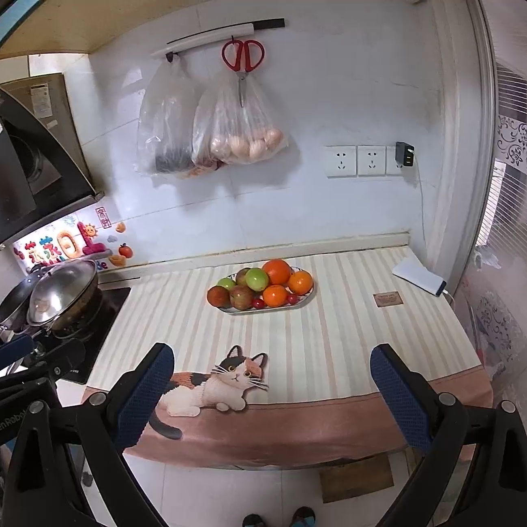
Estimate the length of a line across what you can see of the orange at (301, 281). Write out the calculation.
Physical size ≈ 6.4 cm
Endpoints: (291, 291), (309, 274)
Apparent size = √((309 - 291)² + (291 - 274)²) = 25 px
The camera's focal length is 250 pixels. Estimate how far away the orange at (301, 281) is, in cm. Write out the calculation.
Distance from the camera = focal length · physical size / apparent size = 250 · 6.4 / 25 = 64.0 cm
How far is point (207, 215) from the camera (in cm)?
72.4
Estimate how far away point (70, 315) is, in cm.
54.5
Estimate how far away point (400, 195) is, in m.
0.670
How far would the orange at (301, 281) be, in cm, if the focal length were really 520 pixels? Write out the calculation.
Distance from the camera = focal length · physical size / apparent size = 520 · 6.4 / 25 = 133.1 cm
